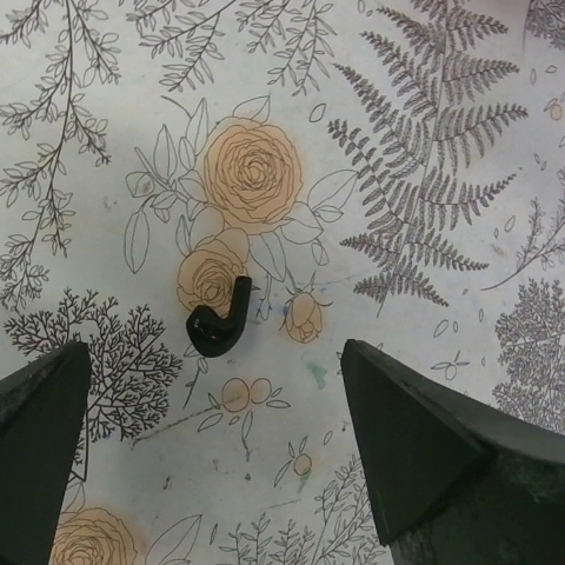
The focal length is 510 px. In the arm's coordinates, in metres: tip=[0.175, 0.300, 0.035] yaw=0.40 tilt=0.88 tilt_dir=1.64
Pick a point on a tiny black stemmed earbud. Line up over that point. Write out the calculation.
Tiny black stemmed earbud: at (213, 332)
Where the gripper would land: (190, 340)
Gap right in the picture ≈ 0.008 m
Gap up in the picture ≈ 0.003 m
Picture right, in the arm's axes = (cos(yaw), sin(yaw)) = (cos(0.40), sin(0.40)) = (0.921, 0.389)
Picture up, in the arm's axes = (-sin(yaw), cos(yaw)) = (-0.389, 0.921)
Move = gap right × picture right + gap up × picture up = 0.008 × (0.921, 0.389) + 0.003 × (-0.389, 0.921) = (0.006, 0.006) m
New position = tip + move = (0.175, 0.300) + (0.006, 0.006) = (0.181, 0.306) m
Length of the move = √(0.006² + 0.006²) = 0.008 m
Lined up already (within 0.02 m)? 0.008 < 0.02, so yes
